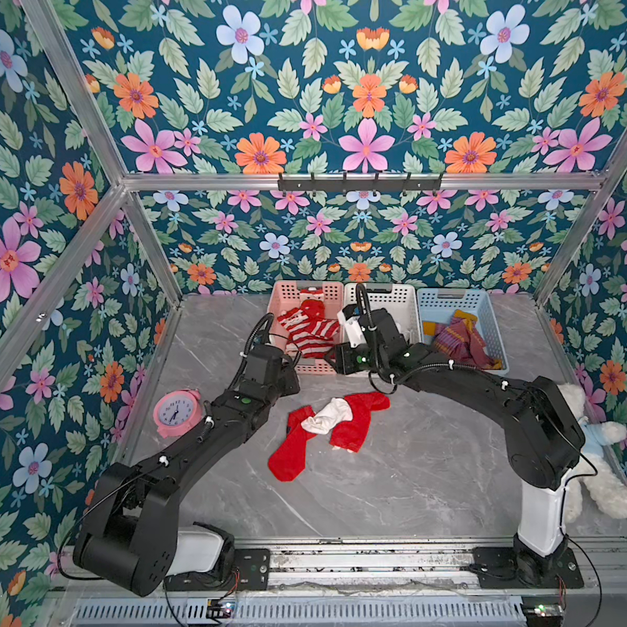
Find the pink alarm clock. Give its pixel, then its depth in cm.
(173, 410), 94.3 cm
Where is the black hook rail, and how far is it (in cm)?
(434, 186), 93.7 cm
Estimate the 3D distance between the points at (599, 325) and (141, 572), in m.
1.107
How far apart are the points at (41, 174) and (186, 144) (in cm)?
30.2
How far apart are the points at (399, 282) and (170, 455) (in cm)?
89.4
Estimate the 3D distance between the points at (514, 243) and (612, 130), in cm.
33.2
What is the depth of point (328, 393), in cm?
100.3
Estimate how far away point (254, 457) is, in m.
0.899
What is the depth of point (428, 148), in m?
0.900
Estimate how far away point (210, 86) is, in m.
0.797
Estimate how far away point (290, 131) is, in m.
0.864
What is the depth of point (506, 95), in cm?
81.2
